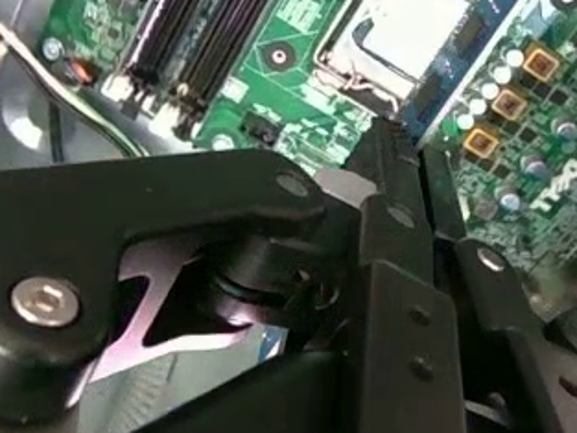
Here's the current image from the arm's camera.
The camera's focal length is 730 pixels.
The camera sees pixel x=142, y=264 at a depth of 10 cm.
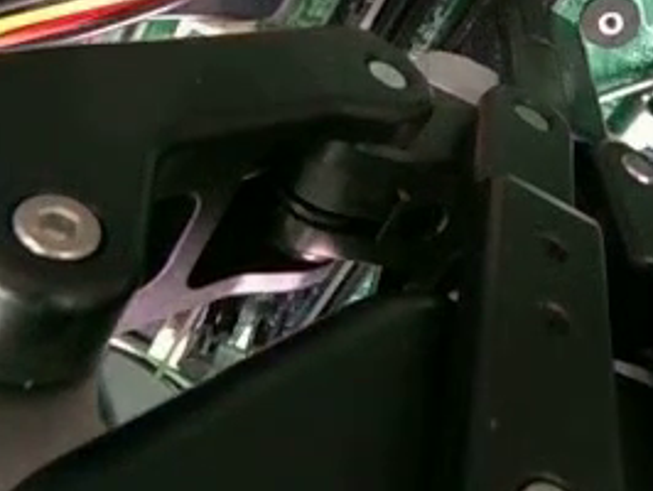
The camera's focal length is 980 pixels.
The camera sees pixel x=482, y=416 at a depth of 7 cm.
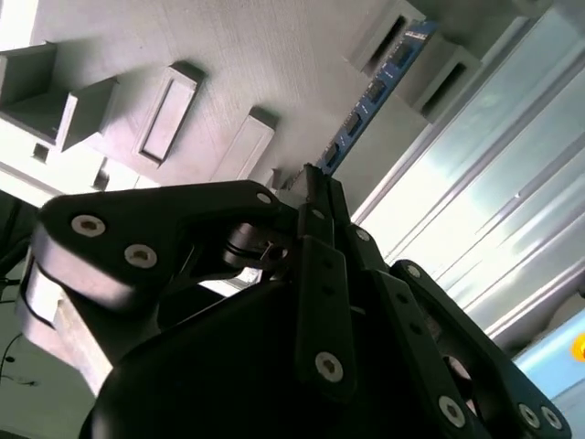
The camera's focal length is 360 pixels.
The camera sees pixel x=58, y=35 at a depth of 19 cm.
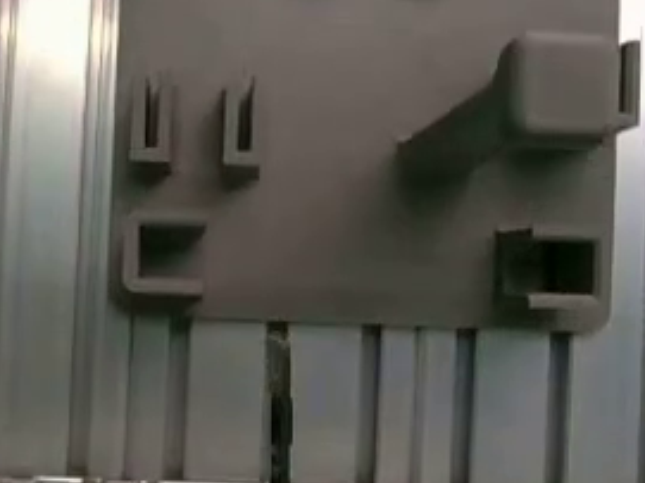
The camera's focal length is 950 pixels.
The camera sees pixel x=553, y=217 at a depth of 40 cm.
